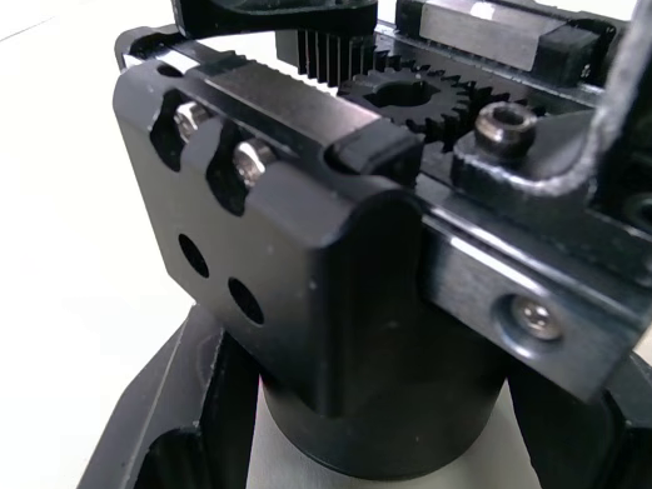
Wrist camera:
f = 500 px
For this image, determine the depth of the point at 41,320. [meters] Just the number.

0.115

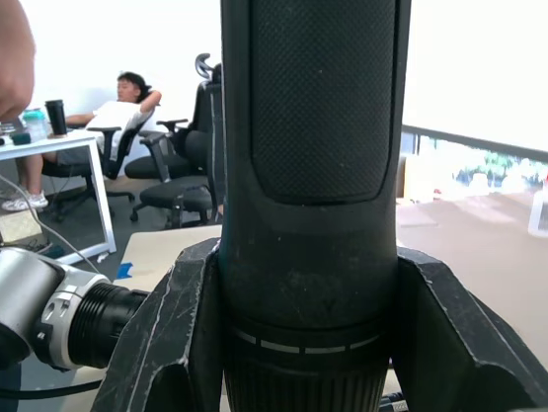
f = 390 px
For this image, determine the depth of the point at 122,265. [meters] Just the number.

0.524

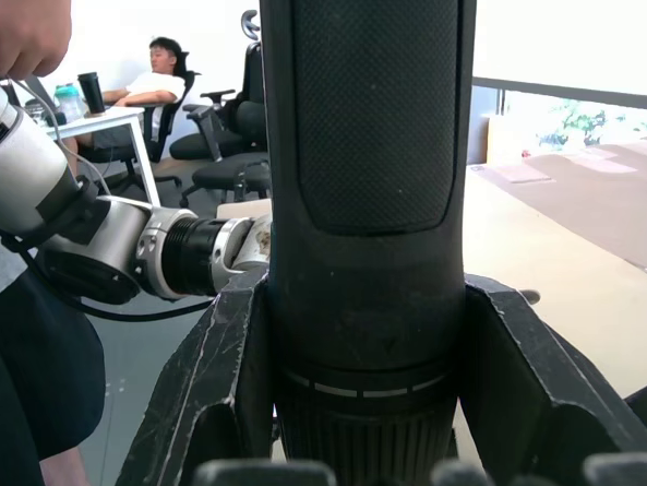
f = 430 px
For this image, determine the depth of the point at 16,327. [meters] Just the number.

0.545

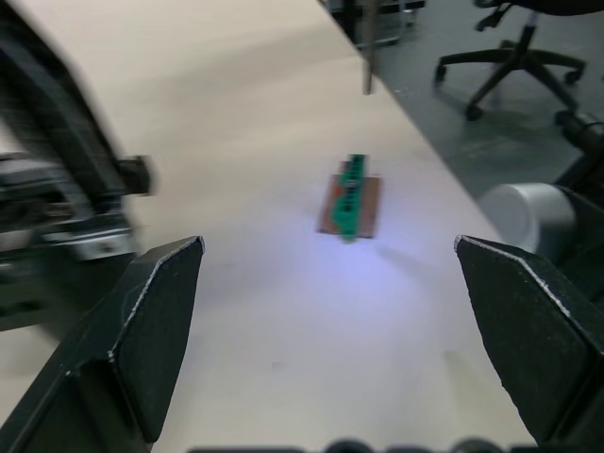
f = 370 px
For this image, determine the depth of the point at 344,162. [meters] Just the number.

0.213

